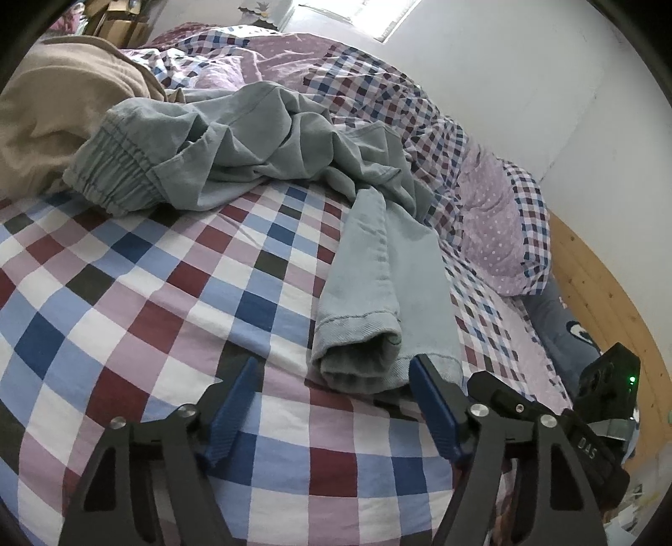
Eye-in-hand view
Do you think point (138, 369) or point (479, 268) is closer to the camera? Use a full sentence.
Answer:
Between point (138, 369) and point (479, 268), the one more in the foreground is point (138, 369).
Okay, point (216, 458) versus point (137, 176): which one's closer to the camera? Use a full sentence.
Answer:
Checking point (216, 458) against point (137, 176), the one with less depth is point (216, 458).
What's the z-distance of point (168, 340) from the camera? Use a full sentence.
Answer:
In camera coordinates, point (168, 340) has a depth of 108 mm.
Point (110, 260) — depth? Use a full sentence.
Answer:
The scene depth at point (110, 260) is 116 mm.
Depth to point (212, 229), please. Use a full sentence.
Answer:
In camera coordinates, point (212, 229) has a depth of 190 mm.
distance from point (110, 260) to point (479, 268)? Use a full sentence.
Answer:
The vector from point (110, 260) to point (479, 268) has a length of 738 mm.
